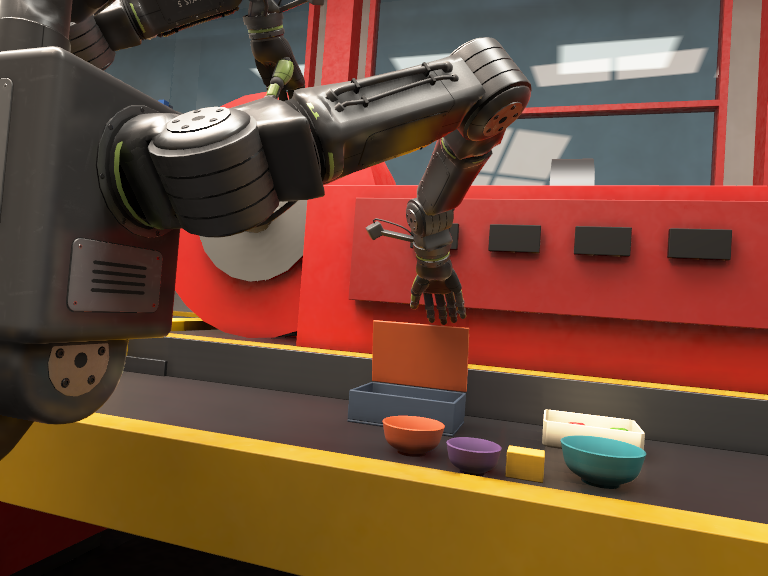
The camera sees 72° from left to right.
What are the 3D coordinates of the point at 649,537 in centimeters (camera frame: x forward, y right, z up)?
(56.1, 28.1, -26.4)

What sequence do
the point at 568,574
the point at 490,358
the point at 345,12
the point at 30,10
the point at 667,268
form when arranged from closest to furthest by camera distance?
the point at 30,10, the point at 568,574, the point at 667,268, the point at 490,358, the point at 345,12

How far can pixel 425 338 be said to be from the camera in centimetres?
107.1

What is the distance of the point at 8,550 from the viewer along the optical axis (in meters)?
1.712

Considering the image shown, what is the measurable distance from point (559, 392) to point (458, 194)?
1.693 ft

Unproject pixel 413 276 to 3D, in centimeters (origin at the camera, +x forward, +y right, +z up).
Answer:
(124.2, 6.9, 2.7)

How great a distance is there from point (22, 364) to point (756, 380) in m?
1.220

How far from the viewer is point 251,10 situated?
0.850 metres

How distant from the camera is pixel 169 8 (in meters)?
0.815

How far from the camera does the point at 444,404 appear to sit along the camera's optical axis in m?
0.939

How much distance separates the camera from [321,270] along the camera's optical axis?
135.7 cm

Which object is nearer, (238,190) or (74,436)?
(238,190)

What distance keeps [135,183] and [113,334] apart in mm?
139

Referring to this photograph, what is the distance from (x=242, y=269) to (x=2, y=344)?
1102 mm

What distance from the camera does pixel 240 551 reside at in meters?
0.705

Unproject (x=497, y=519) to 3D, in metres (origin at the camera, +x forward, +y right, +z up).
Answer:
(0.609, 0.130, -0.266)

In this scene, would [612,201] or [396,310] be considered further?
[396,310]

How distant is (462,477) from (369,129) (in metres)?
0.435

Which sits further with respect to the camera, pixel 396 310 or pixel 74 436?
pixel 396 310

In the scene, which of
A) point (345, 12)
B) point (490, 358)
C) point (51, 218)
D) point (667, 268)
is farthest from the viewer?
point (345, 12)

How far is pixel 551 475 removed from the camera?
2.462 ft

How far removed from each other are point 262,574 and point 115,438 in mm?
1450

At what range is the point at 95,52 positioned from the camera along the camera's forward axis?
2.596 ft
